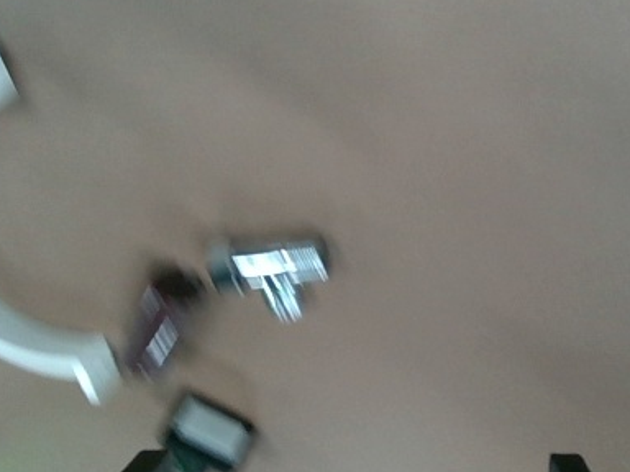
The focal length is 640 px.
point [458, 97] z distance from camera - 274 mm
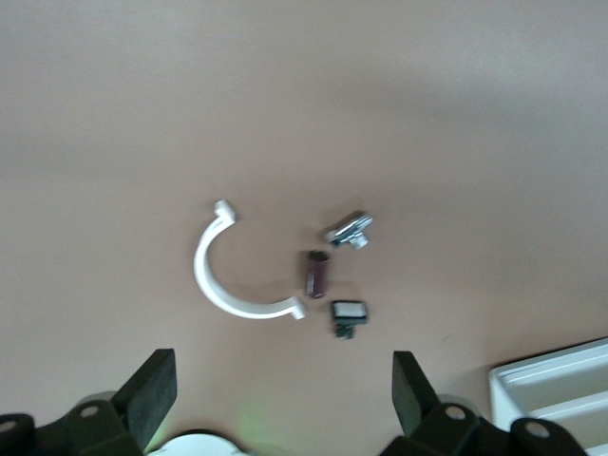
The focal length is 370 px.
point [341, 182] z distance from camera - 461 mm
